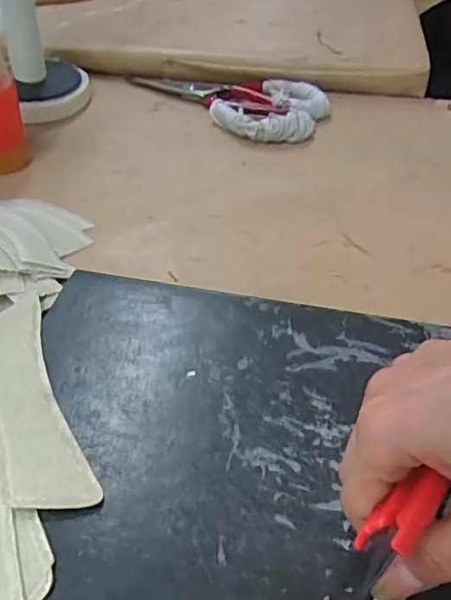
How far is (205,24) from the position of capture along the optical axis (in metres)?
0.713

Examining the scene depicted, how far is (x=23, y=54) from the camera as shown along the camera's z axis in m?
0.585

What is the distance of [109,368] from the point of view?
0.313 metres

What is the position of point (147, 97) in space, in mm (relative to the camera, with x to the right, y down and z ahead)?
(-83, -211, 621)

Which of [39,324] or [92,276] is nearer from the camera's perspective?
[39,324]

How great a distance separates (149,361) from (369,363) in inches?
4.76

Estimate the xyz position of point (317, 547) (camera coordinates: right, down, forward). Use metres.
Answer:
(0.039, 0.106, 0.242)

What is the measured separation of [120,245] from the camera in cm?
43.0

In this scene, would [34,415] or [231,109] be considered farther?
[231,109]

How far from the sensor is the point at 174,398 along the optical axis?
0.980 feet

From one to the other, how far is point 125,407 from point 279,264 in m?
0.176

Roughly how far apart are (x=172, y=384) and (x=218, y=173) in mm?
257

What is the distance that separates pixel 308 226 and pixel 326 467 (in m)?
0.226

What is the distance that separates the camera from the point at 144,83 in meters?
0.648

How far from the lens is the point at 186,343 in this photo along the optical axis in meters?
0.327

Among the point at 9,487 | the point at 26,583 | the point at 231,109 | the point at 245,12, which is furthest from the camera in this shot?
the point at 245,12

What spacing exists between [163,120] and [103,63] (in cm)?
12.6

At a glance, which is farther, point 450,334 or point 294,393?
point 450,334

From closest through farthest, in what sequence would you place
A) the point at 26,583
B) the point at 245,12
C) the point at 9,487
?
1. the point at 26,583
2. the point at 9,487
3. the point at 245,12

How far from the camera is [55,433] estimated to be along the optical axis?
0.277 metres

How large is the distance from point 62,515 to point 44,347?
10.5 cm

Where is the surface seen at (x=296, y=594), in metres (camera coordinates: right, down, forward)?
(0.029, 0.119, 0.227)

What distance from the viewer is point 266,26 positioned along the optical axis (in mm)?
721
